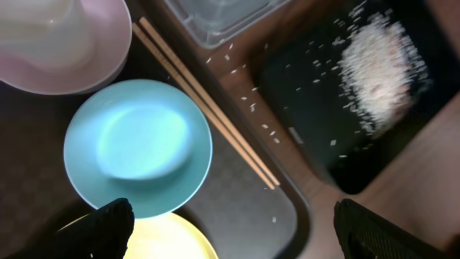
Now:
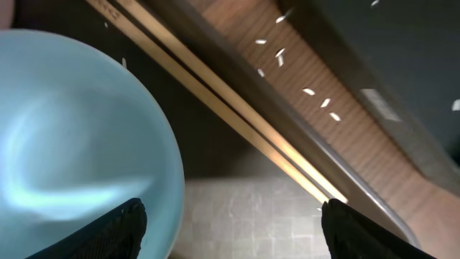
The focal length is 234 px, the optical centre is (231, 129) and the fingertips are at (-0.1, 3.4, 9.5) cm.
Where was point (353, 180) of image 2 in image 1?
[283, 174]
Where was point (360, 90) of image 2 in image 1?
[288, 127]
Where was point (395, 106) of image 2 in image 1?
[302, 136]
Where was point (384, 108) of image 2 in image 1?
[298, 136]
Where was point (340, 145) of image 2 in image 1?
[278, 156]
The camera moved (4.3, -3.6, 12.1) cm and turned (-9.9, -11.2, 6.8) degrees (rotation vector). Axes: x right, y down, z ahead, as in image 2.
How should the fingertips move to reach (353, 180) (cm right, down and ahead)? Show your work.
Same point in image 1: (283, 174)
Lens distortion: small
With the camera's turn undone = (283, 174) rotated by (9.9, 11.2, -6.8) degrees = (335, 125)
Parallax in y = 125 - 180 = -55 px
Pixels from centre = 125 - 129 = -4 px
Depth = (focal length · move down - pixels from centre · move ahead) / parallax = (234 · (-3.6) - (-4) · 12.1) / (-55) = (-842.4 - (-48.4)) / (-55) = -794 / (-55) = 14.4 cm
Right of the camera = (x - centre x) · depth / focal length = (353 - 231) · 14.4 / 234 = 7.5 cm
Down from the camera = (y - centre y) · depth / focal length = (180 - 129) · 14.4 / 234 = 3.1 cm
From the fingertips = (right, down, depth) - fingertips = (7.5, 3.1, 14.4) - (-0.1, 3.4, 9.5) = (7.6, -0.3, 4.9) cm
Is that point where the fingertips would close? no
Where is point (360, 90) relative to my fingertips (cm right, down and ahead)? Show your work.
Same point in image 1: (288, 127)
Lens distortion: small
With the camera's turn undone = (288, 127) rotated by (9.9, 11.2, -6.8) degrees = (338, 74)
Parallax in x = 338 - 360 = -22 px
Pixels from centre = 338 - 231 = 107 px
Depth = (focal length · move right - pixels from centre · move ahead) / parallax = (234 · 4.3 - 107 · 12.1) / (-22) = (1006.2 - 1294.7) / (-22) = -288.5 / (-22) = 13.1 cm
Right of the camera = (x - centre x) · depth / focal length = (360 - 231) · 13.1 / 234 = 7.2 cm
Down from the camera = (y - centre y) · depth / focal length = (90 - 129) · 13.1 / 234 = -2.2 cm
From the fingertips = (right, down, depth) - fingertips = (7.2, -2.2, 13.1) - (-0.1, 3.4, 9.5) = (7.3, -5.6, 3.6) cm
Is that point where the fingertips would close? no
